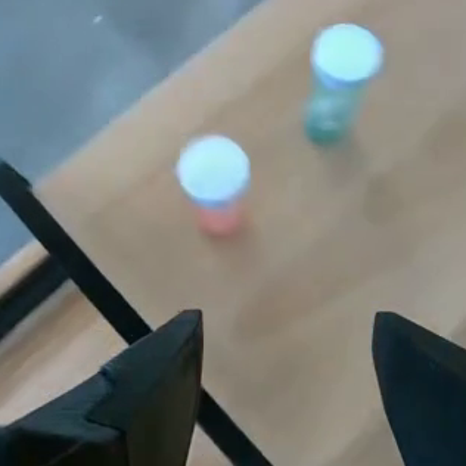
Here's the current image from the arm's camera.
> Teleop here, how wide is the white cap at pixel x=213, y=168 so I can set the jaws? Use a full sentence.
The white cap at pixel x=213, y=168 measures 0.027 meters across.
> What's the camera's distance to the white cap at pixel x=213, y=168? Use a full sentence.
The camera sees the white cap at pixel x=213, y=168 at a depth of 0.180 meters.
